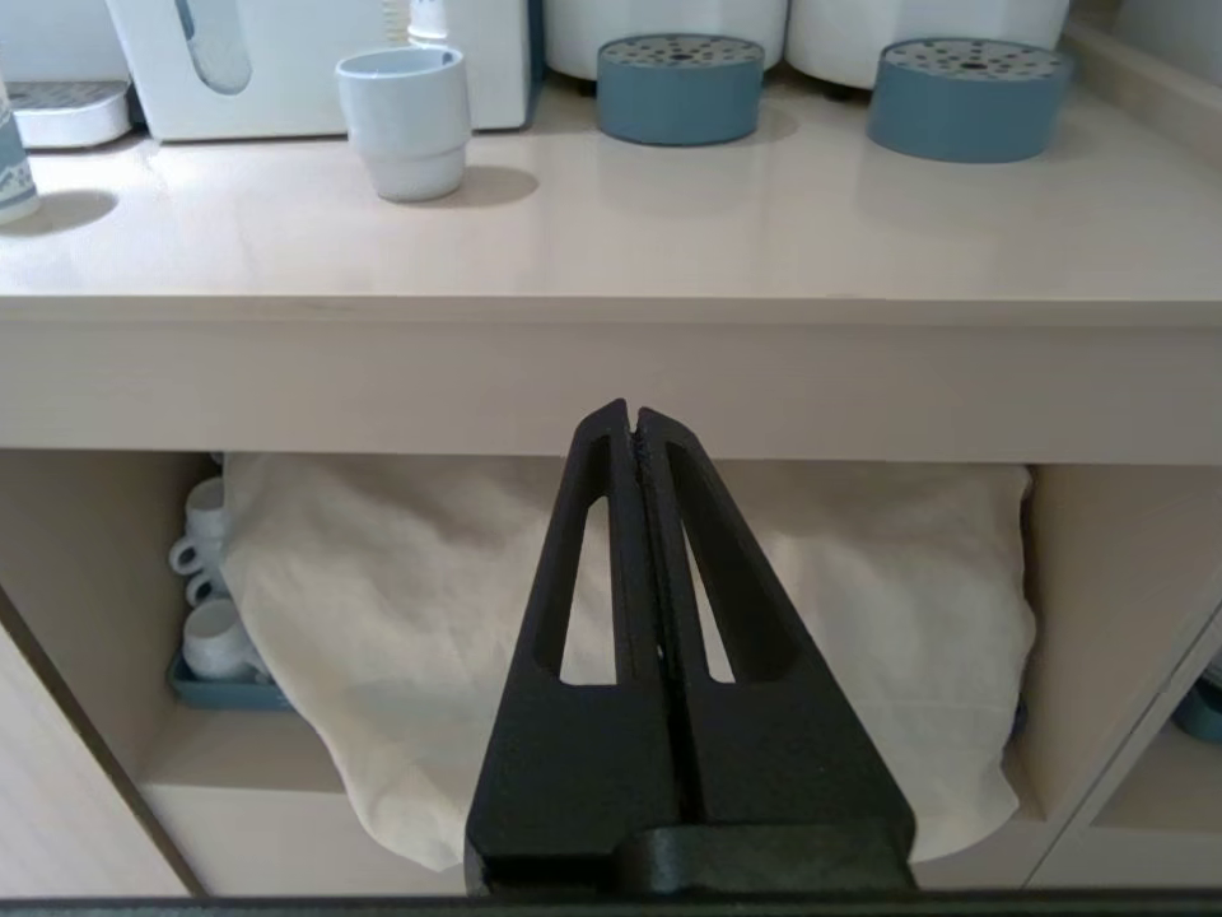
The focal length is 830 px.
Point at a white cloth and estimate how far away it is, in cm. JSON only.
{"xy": [382, 552], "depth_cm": 72.7}
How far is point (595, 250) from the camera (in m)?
0.45
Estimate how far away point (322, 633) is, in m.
0.73
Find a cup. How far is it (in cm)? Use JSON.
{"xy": [404, 84], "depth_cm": 45.9}
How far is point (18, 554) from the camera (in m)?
0.60
